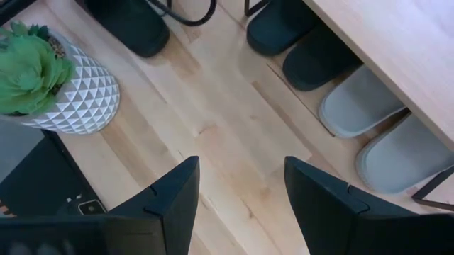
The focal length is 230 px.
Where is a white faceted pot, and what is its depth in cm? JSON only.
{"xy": [82, 112], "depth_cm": 32.8}
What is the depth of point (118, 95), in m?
0.40
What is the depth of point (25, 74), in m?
0.26
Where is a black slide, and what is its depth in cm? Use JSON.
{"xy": [322, 57], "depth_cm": 36.6}
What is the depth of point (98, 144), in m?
0.40
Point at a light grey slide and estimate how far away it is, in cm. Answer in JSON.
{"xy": [360, 103], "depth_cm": 35.4}
